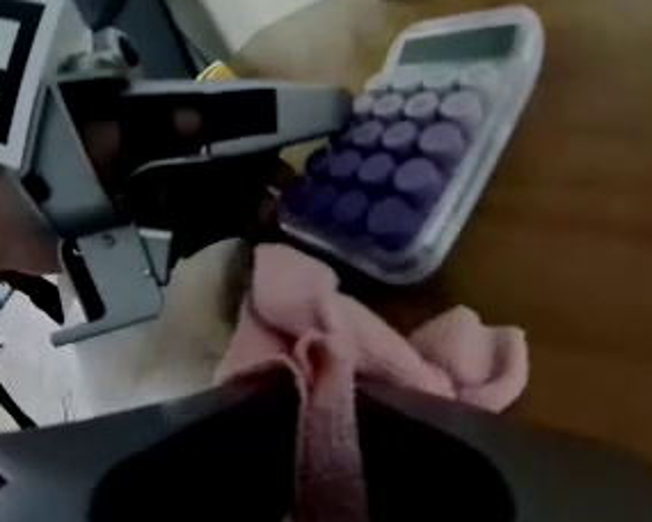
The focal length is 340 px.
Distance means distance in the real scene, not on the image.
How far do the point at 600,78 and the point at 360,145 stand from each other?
124mm

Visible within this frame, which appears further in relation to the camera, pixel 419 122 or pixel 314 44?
pixel 314 44

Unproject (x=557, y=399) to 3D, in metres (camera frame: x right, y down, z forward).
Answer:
(0.068, 0.043, 0.092)

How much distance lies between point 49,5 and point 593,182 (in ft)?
0.676

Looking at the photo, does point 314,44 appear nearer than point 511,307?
No

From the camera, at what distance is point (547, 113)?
5.38 inches

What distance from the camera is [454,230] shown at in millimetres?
123

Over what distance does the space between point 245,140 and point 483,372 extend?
0.129 m

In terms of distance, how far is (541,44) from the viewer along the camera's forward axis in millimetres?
131

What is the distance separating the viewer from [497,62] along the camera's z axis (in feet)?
0.453

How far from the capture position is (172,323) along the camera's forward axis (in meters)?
0.217

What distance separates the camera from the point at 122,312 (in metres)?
0.151

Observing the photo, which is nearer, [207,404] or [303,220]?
[207,404]

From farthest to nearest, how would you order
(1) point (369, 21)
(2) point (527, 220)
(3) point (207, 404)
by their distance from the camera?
(1) point (369, 21) → (2) point (527, 220) → (3) point (207, 404)

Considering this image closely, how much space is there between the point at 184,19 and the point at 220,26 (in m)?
0.139

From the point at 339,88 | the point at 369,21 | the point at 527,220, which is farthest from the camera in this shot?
the point at 369,21

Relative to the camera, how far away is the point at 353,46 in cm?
29.4

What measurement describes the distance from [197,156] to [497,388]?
145mm

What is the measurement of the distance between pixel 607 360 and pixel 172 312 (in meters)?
0.230

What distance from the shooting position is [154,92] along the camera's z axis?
112 mm

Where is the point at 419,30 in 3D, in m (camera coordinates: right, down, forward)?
(0.059, -0.139, 0.179)

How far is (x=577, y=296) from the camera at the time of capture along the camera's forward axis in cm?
10.1

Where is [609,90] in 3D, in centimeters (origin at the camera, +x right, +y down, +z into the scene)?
(13.3, -7.3, 12.1)
